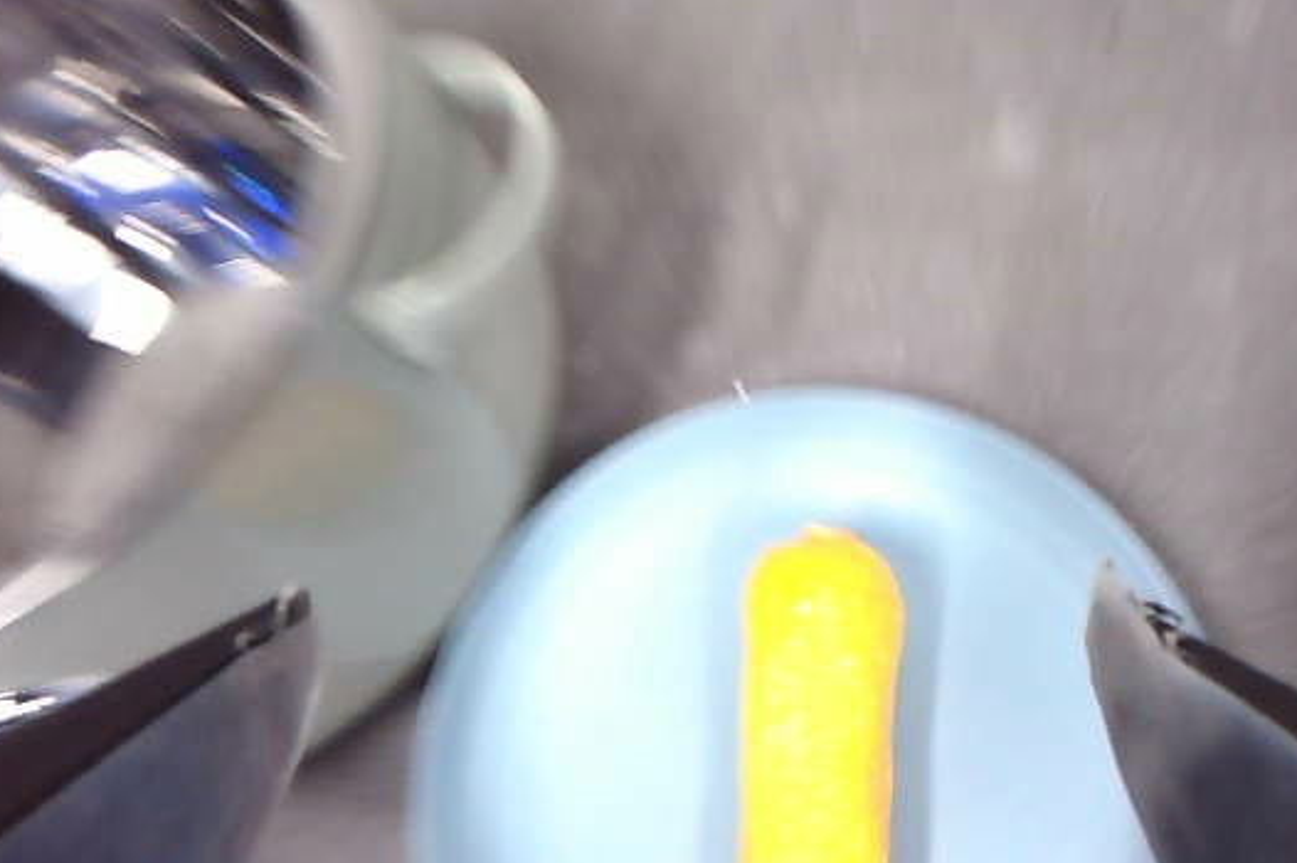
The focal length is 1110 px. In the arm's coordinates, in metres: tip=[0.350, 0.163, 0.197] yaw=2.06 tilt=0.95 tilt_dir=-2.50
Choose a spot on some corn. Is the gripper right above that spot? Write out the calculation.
Corn: at (822, 733)
Going straight down, the gripper lands at: (829, 848)
Offset right in the image ≈ -0.001 m
Offset up in the image ≈ 0.024 m
Image right, in the arm's axes = (cos(yaw), sin(yaw)) = (cos(2.06), sin(2.06)) = (-0.470, 0.883)
Image up, in the arm's axes = (-sin(yaw), cos(yaw)) = (-0.883, -0.470)
Move = offset right * image right + offset up * image up = -0.001 * (-0.470, 0.883) + 0.024 * (-0.883, -0.470) = (-0.021, -0.012) m
Goal = tip + move = (0.350, 0.163) + (-0.021, -0.012) = (0.329, 0.151) m
Distance to move = sqrt((-0.021)^2 + (-0.012)^2) = 0.024 m
Lined up (within 0.02 m)? 0.024 >= 0.02, so no
